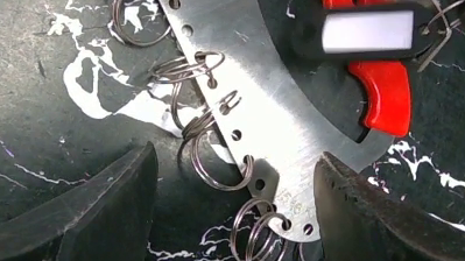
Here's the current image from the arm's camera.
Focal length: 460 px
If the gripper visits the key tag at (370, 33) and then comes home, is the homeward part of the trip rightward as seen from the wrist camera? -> No.
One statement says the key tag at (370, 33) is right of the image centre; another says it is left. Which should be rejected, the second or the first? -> The second.
